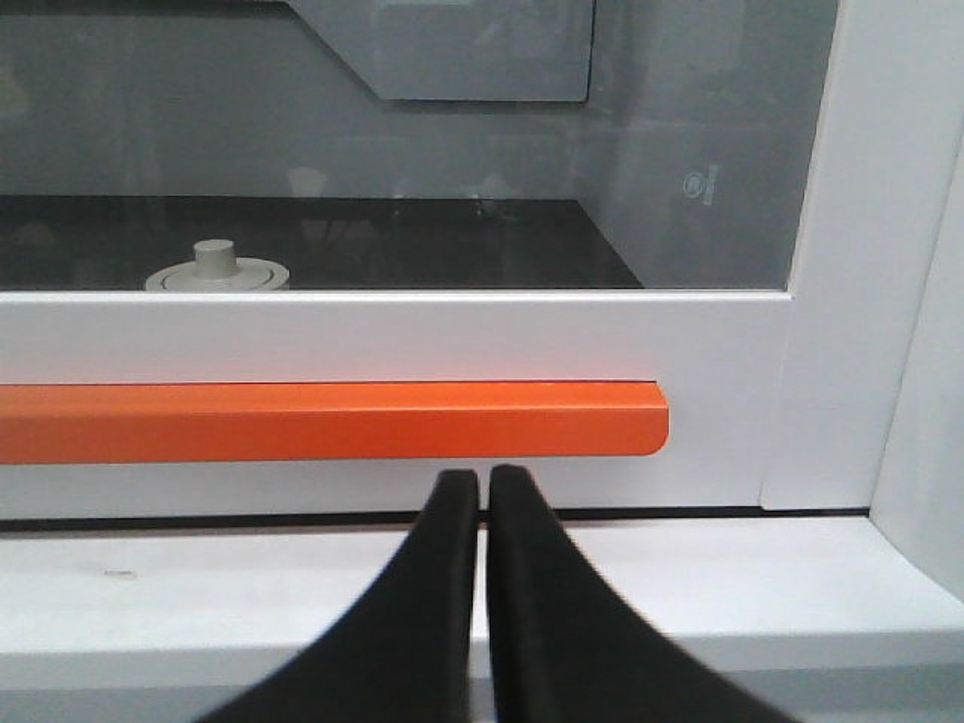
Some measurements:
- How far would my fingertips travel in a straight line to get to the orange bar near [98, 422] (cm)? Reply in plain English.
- The distance separating the orange bar near [98, 422] from the fingertips is 22.7 centimeters.
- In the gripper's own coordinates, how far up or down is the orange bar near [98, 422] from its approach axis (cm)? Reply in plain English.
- In the gripper's frame, the vertical correction needed to align with the orange bar near [98, 422] is 6.3 centimeters down.
